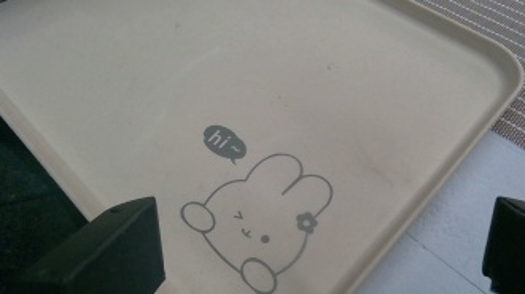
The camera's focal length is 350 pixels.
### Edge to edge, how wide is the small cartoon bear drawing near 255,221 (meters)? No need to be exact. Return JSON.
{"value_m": 0.07}

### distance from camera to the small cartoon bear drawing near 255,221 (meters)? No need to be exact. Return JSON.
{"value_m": 0.19}

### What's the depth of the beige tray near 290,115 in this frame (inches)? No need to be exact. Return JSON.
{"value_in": 9}

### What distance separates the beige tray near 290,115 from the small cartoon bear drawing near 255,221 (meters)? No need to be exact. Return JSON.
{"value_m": 0.08}

